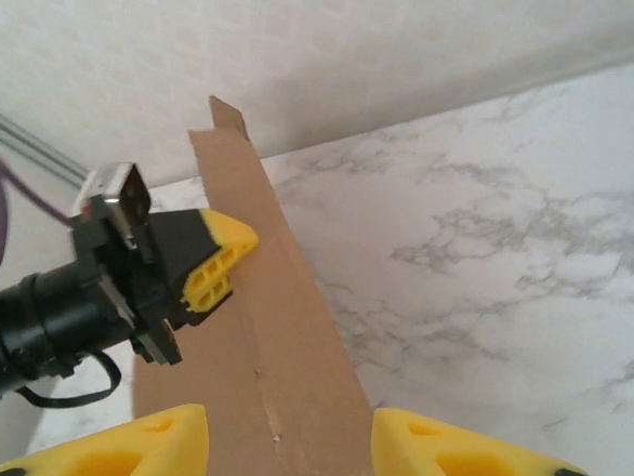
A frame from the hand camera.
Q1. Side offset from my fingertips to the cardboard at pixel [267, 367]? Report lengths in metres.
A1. Left: 0.012 metres

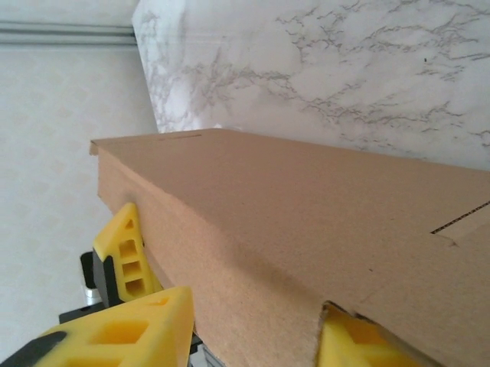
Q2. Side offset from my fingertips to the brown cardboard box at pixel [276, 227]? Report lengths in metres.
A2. Right: 0.010 metres

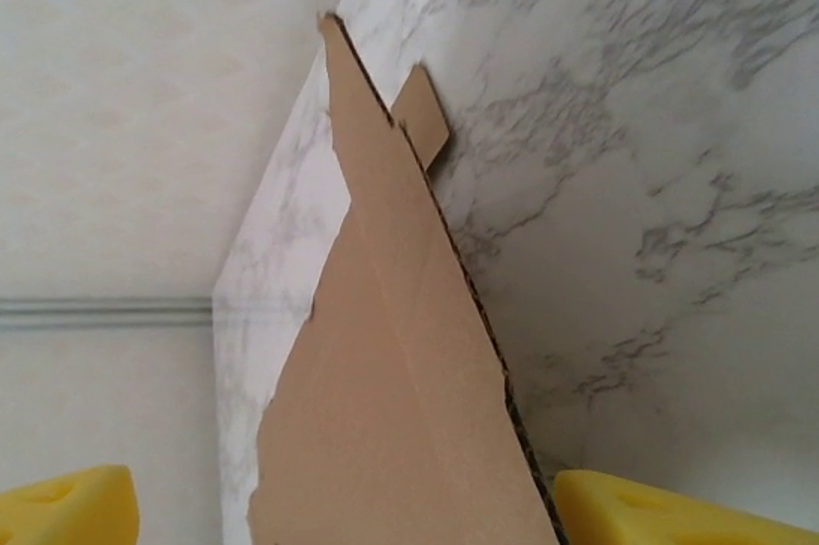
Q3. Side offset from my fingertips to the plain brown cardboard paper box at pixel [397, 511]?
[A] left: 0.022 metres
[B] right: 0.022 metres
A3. B

